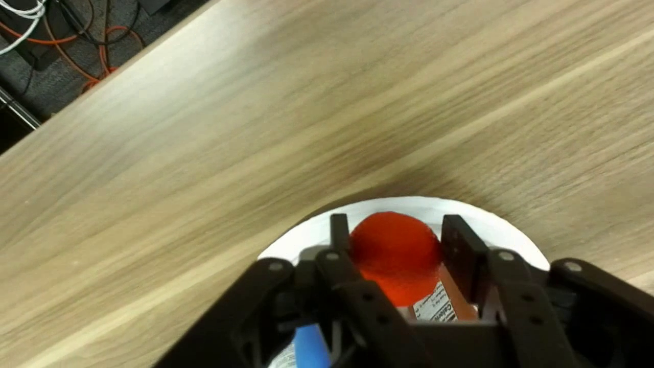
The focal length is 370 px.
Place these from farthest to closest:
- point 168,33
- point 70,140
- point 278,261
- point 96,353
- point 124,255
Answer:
point 96,353 → point 124,255 → point 70,140 → point 168,33 → point 278,261

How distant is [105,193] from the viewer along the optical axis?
0.740 feet

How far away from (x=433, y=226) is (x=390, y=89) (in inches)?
3.18

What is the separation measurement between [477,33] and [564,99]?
0.204ft

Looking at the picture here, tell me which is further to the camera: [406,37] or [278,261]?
[406,37]

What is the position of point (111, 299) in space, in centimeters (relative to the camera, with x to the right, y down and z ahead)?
(-15.0, 7.8, 25.8)

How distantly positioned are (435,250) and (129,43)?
4.368 feet

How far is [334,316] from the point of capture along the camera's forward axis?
103mm

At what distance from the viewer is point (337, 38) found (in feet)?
0.62

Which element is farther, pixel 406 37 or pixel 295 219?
pixel 295 219

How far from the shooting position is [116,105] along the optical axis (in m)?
0.20

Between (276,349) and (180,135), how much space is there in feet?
0.46

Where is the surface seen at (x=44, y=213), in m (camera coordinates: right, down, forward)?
(-0.175, 0.017, 0.231)

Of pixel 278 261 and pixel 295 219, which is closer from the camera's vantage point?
pixel 278 261

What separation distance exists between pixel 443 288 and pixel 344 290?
13.6 cm

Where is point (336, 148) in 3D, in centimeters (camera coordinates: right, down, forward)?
(0.4, -2.1, 21.5)

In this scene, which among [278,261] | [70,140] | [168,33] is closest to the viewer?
[278,261]

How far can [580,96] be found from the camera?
0.20 metres

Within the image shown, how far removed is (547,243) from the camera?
0.24 meters

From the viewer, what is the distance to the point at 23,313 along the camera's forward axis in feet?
0.86

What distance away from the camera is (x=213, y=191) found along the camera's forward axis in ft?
0.74

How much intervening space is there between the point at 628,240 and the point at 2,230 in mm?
398

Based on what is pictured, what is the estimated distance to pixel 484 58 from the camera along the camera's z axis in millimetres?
195
